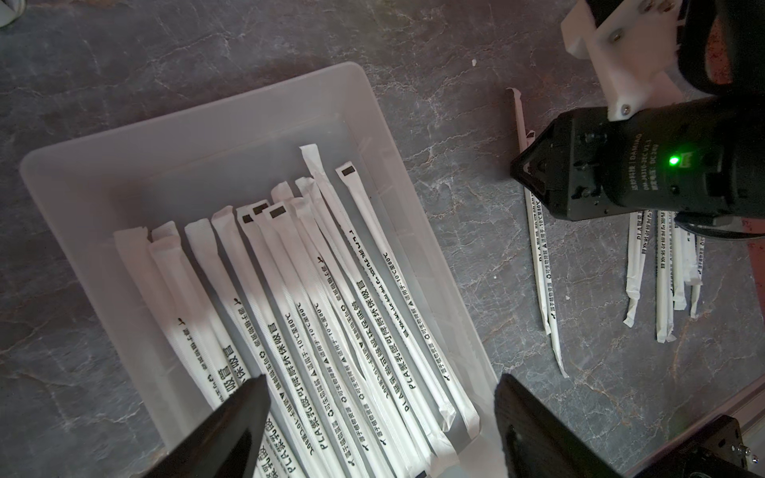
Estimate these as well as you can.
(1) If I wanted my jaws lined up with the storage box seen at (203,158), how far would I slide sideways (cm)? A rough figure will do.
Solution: 12 to the left
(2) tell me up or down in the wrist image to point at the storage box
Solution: up
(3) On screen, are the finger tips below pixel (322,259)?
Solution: yes
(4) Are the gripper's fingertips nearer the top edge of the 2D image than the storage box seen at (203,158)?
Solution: no
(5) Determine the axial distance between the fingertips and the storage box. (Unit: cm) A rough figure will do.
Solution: 13
